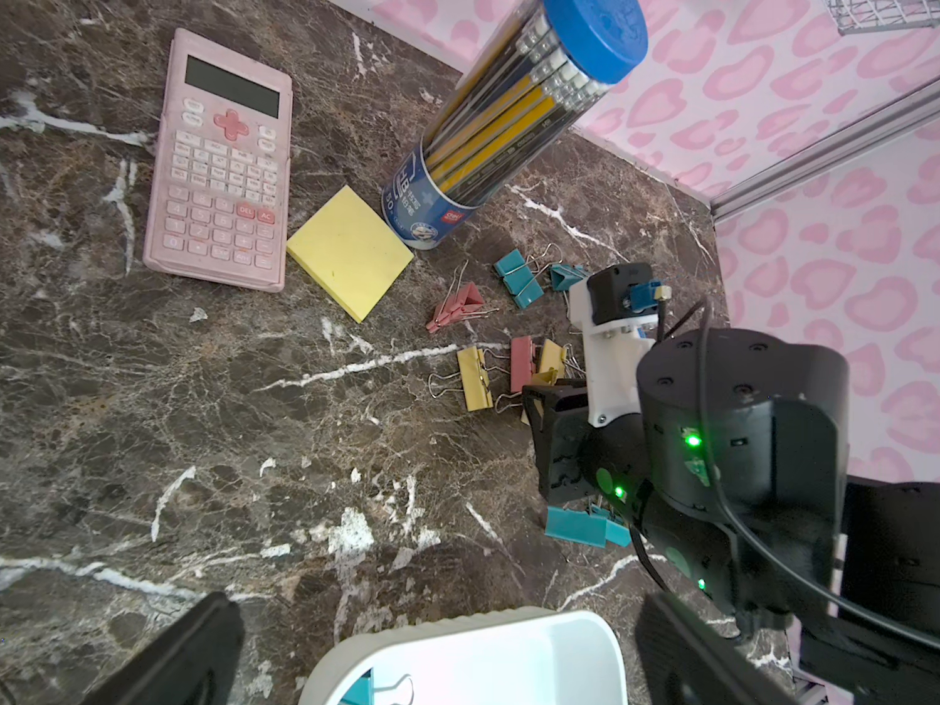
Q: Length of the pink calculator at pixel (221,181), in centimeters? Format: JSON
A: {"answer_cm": 16}
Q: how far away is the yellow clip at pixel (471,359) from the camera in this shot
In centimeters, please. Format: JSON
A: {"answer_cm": 37}
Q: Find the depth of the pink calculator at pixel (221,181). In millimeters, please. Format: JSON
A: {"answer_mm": 280}
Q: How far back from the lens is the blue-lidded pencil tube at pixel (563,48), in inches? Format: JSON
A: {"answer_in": 8}
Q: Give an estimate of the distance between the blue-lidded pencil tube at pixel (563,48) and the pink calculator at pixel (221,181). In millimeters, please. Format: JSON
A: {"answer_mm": 220}
